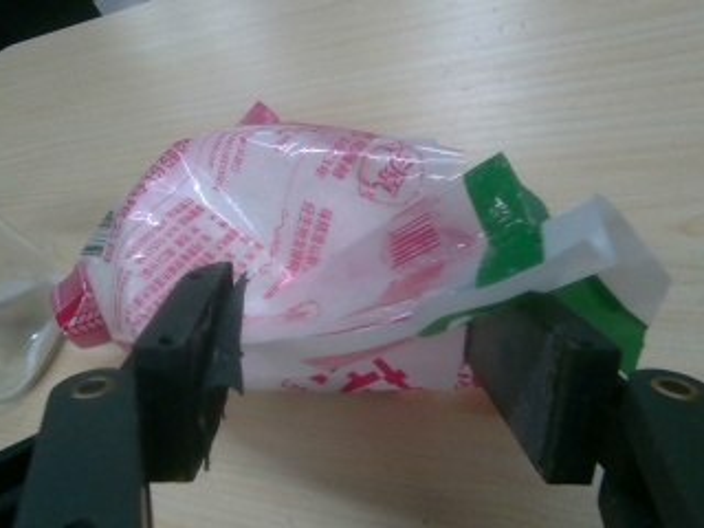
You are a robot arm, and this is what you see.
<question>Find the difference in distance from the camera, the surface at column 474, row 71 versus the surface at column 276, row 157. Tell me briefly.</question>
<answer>The gap is 11.9cm.</answer>
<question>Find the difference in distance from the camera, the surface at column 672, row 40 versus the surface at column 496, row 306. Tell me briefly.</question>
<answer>The gap is 15.0cm.</answer>
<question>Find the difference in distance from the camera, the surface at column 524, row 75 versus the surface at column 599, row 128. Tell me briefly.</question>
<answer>The gap is 3.8cm.</answer>
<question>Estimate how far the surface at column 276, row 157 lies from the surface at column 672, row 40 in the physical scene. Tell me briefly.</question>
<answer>Roughly 20.6cm.</answer>
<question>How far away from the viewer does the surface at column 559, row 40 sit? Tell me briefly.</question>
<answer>I'd estimate 26.1cm.</answer>
